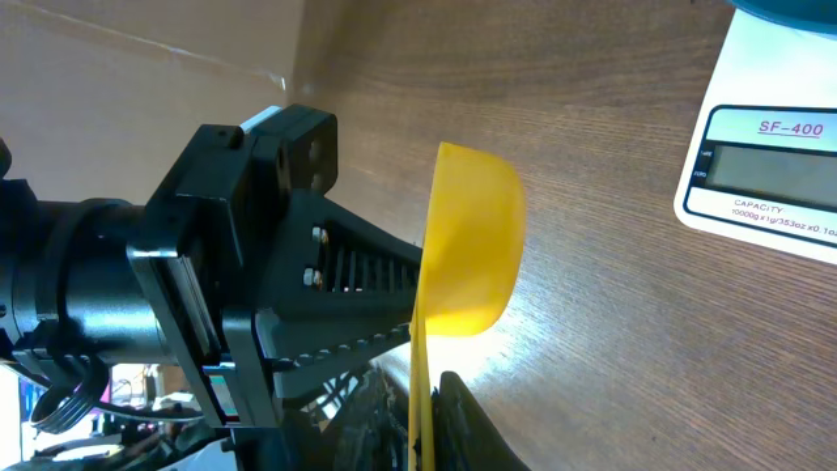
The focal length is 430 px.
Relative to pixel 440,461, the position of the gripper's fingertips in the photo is higher.
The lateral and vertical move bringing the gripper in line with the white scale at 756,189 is 6.4 inches right and 0.3 inches up.
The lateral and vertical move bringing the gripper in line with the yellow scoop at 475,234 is 0.7 inches right and 0.7 inches up.
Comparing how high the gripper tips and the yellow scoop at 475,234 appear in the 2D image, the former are lower.
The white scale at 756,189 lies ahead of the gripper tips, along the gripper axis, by 4.8 inches.
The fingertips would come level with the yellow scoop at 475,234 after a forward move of 1.7 inches.
